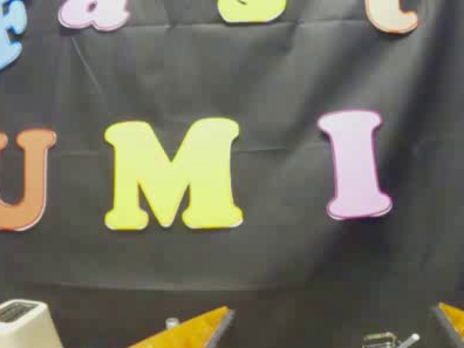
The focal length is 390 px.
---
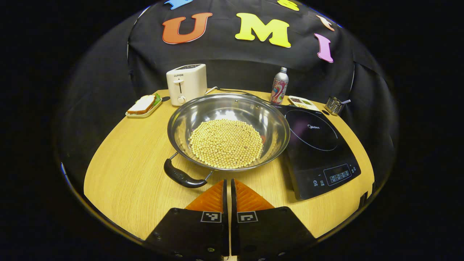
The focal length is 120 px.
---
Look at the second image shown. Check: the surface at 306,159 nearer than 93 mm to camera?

no

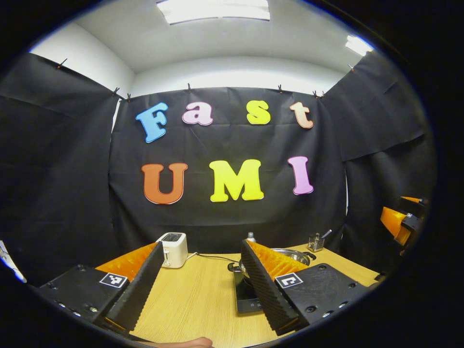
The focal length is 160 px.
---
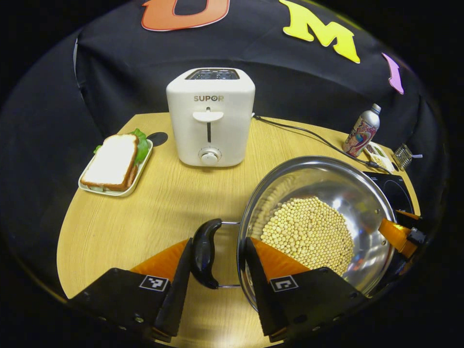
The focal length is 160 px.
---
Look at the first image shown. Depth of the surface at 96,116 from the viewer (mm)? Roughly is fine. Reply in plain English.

The depth is 985 mm.

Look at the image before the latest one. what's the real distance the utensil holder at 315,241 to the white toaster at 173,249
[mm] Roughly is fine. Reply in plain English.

Straight line: 770 mm.

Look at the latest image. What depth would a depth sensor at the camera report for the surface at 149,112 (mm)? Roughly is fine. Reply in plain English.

I'd say 461 mm.

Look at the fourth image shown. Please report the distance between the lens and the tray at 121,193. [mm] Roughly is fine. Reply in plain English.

It's 195 mm away.

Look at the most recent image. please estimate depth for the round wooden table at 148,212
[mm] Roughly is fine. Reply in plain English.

Around 199 mm.

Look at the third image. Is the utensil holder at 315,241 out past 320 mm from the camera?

yes

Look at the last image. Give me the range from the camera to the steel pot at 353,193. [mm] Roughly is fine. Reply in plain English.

About 201 mm.

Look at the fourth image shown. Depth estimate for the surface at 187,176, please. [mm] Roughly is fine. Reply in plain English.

It's 251 mm away.

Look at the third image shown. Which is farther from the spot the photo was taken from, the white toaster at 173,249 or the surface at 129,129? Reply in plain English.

The surface at 129,129 is deeper.

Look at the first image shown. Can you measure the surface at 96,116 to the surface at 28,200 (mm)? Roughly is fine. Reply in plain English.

I get 326 mm.

